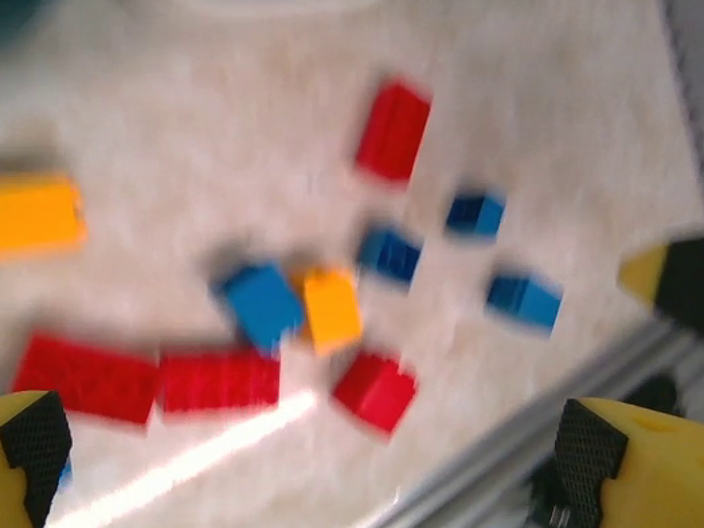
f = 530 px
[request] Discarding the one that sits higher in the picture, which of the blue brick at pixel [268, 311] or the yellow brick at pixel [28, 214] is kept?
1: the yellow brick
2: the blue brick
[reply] 2
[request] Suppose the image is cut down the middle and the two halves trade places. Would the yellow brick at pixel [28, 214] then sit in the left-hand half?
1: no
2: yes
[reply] 1
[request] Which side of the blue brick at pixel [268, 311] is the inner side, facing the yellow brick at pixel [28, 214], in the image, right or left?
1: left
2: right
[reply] 1
